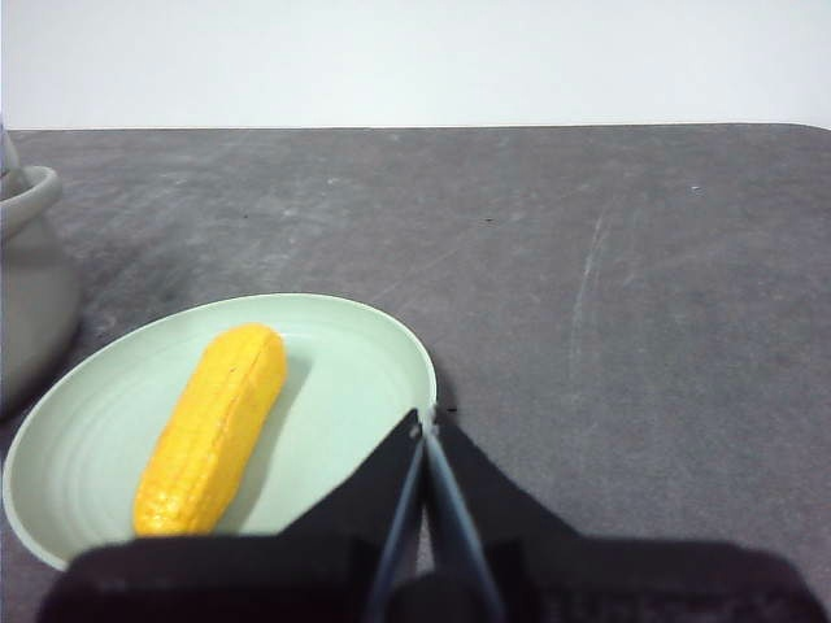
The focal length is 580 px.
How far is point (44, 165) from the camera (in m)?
0.719
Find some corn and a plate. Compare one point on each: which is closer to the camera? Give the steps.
Corn: pixel (191, 476), depth ≈ 23.8 cm
Plate: pixel (359, 366), depth ≈ 34.0 cm
Depths: 23.8 < 34.0
Answer: corn
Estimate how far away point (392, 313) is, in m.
0.402
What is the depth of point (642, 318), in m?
0.380
